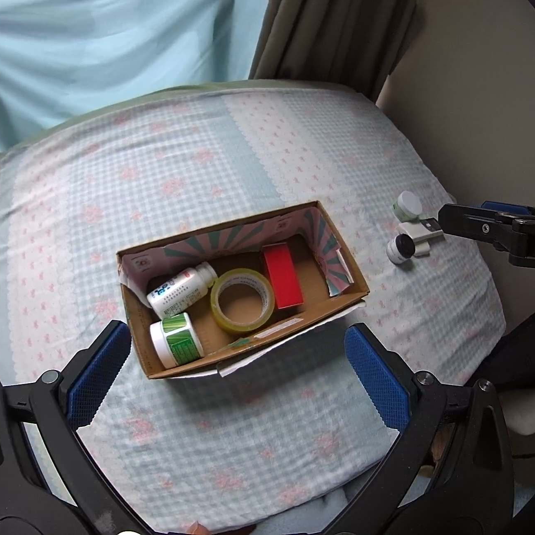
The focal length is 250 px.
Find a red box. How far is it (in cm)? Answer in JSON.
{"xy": [281, 275], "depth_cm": 38.5}
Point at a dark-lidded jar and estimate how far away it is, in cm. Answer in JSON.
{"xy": [400, 247], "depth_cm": 42.9}
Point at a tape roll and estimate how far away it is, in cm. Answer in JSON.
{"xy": [241, 300], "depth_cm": 40.0}
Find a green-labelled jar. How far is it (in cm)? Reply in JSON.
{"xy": [177, 344], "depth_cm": 30.1}
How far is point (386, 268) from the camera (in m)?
0.46
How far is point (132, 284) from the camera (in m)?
0.33
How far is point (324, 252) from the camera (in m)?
0.40
